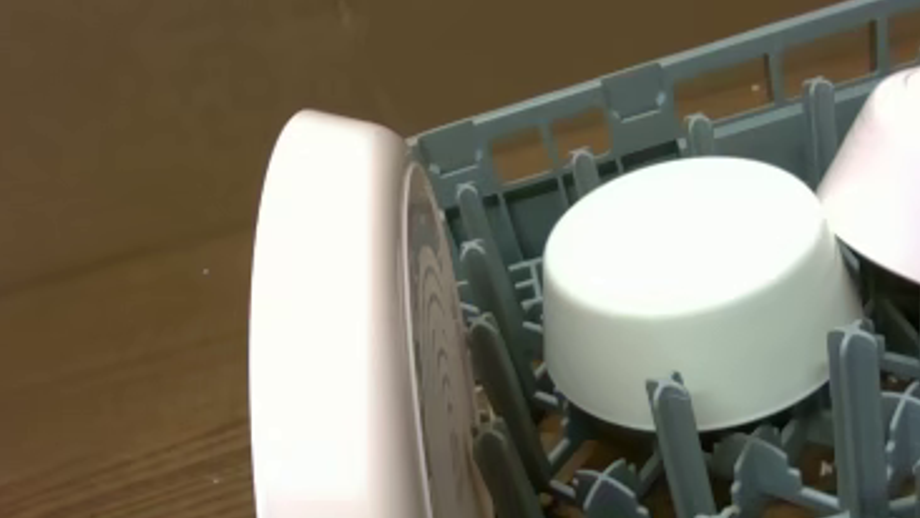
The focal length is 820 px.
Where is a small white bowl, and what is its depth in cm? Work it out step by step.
Position in the image: (697, 280)
Opposite edges: (544, 294), (855, 294)
Apparent size = 855 − 544 = 311 px
Physical size ≈ 10.4 cm
Depth = focal length × physical size ÷ apparent size = 820 × 10.4 ÷ 311 = 27.4 cm
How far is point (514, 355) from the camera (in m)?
0.354
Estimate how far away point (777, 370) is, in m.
0.259
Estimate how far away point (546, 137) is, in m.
0.411
